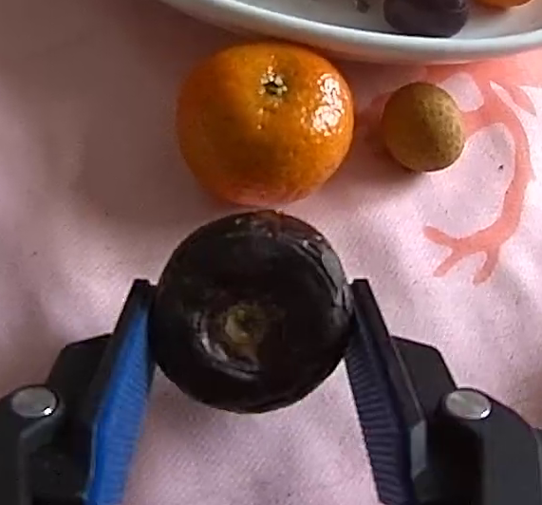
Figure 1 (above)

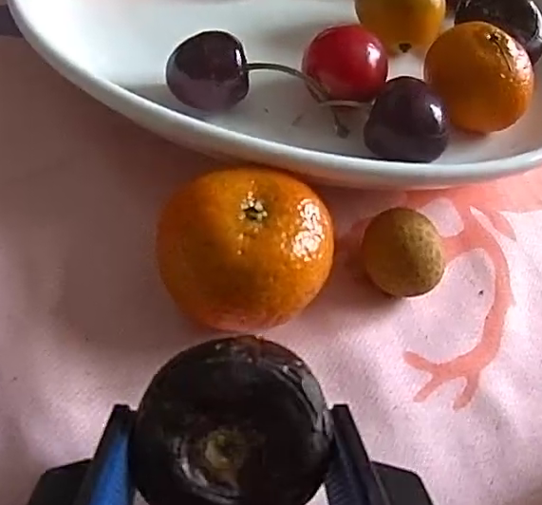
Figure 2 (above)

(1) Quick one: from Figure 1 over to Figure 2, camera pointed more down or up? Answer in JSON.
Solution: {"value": "up"}
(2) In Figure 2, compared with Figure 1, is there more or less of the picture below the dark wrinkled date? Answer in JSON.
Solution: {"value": "less"}
